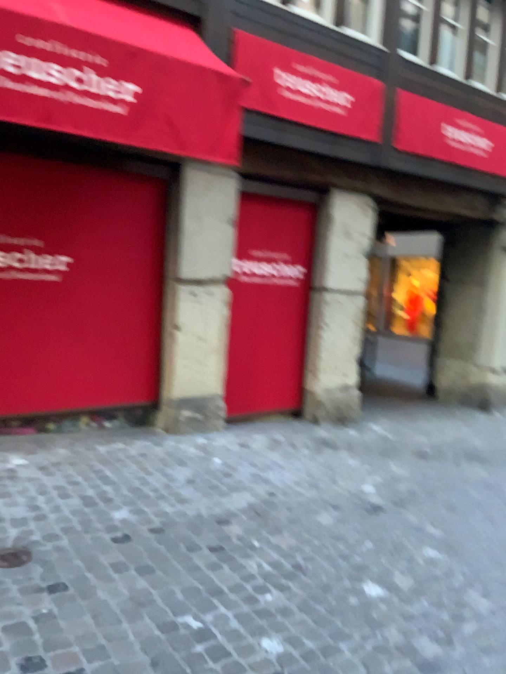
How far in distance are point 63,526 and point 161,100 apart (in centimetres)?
247

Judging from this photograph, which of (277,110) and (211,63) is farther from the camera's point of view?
(277,110)

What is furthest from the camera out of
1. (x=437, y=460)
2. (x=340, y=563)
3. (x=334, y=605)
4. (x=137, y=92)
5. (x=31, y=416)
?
(x=437, y=460)

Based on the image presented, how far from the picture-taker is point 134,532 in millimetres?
2850

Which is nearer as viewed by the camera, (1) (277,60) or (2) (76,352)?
(2) (76,352)

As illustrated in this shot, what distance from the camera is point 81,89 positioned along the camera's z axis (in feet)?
10.2

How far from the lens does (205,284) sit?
4727 millimetres

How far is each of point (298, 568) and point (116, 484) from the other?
4.23ft

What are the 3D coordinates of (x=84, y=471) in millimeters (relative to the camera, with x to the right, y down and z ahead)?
(-1058, 895, 3570)

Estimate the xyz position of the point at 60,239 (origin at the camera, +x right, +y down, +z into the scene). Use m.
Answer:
(-1.39, -0.66, 4.12)

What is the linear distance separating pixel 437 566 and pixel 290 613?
0.99 metres

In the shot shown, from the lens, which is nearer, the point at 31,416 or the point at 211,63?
the point at 211,63

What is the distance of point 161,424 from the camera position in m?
4.60

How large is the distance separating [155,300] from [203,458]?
4.43ft

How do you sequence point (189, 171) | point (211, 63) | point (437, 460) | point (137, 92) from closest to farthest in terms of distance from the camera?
point (137, 92) < point (211, 63) < point (189, 171) < point (437, 460)

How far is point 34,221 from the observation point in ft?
13.0

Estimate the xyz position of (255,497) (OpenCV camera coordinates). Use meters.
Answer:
(0.02, 1.04, 3.50)

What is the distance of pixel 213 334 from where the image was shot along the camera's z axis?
4.88 m

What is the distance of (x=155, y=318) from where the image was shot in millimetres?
4621

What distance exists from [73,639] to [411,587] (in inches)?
60.1

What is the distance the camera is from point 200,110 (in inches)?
143

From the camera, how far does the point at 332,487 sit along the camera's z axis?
3.86m

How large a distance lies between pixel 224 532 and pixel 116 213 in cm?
258
